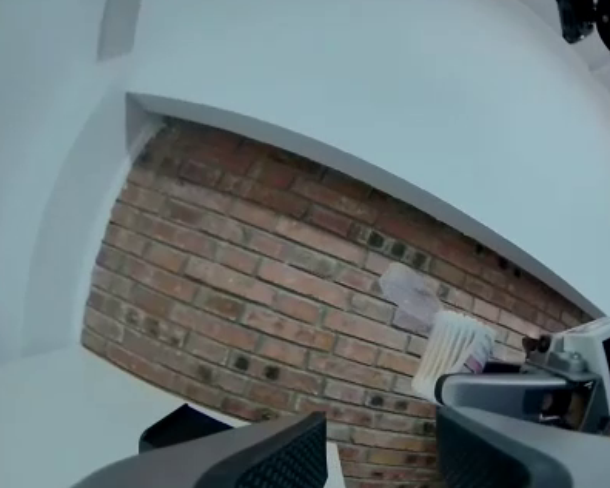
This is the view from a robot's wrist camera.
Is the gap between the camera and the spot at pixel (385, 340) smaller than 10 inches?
nope
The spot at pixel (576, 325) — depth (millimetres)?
I'd say 513 millimetres.
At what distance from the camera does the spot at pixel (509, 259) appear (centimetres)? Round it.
About 52 centimetres.
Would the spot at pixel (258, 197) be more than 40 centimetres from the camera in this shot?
yep
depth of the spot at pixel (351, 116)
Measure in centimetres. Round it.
50 centimetres.
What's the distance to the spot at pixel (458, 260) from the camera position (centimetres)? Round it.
Maybe 58 centimetres.
